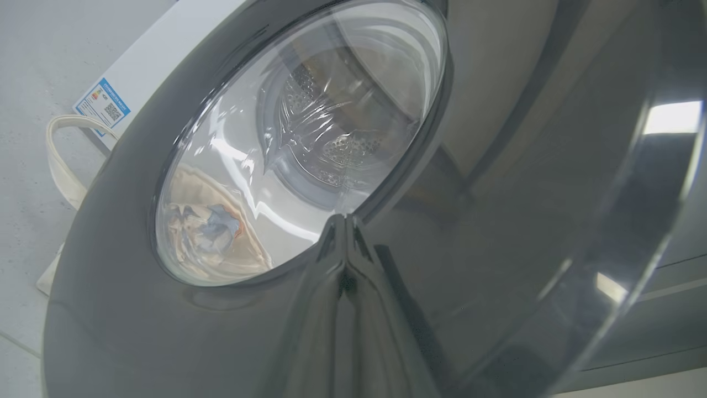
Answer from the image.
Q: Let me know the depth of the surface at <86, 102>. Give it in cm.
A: 47.3 centimeters.
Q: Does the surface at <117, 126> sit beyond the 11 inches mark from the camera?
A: yep
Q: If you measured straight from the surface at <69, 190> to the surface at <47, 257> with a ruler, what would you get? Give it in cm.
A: Straight line: 19.5 centimeters.
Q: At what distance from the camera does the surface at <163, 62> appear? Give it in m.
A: The camera is 0.420 meters from the surface at <163, 62>.
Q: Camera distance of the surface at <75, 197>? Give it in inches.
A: The surface at <75, 197> sits about 13.5 inches away.
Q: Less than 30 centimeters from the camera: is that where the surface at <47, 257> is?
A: nope
